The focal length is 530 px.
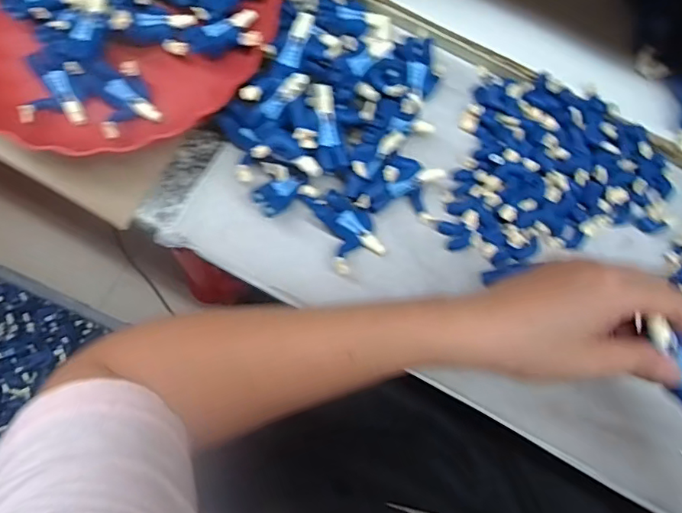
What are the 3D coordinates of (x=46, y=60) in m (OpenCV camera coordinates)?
(-0.209, -0.140, 0.365)

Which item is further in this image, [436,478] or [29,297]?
[29,297]

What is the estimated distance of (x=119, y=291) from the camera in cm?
111.9

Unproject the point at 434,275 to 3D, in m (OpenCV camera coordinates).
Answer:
(0.067, 0.013, 0.383)

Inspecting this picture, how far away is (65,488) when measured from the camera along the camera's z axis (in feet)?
0.64

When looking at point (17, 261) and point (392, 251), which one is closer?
point (392, 251)

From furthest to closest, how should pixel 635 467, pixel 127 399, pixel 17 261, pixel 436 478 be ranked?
pixel 17 261 → pixel 436 478 → pixel 635 467 → pixel 127 399

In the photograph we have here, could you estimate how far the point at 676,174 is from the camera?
39.3 centimetres

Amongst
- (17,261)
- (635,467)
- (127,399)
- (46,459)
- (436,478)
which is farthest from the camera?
(17,261)

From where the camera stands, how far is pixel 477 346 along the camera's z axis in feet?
0.86

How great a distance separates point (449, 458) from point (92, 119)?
0.38 meters

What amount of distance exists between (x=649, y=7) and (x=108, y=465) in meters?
0.45

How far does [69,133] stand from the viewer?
0.37 metres

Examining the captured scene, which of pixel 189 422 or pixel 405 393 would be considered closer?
pixel 189 422

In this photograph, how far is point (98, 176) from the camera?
1.259 ft

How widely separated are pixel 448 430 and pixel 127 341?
282 mm

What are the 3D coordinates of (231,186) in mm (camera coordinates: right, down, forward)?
(-79, -51, 381)

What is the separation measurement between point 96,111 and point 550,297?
1.100ft

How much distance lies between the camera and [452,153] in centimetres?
39.9

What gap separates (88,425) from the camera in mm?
233

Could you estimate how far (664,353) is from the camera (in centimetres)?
28.1

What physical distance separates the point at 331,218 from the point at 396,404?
0.558 ft

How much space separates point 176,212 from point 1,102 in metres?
0.14
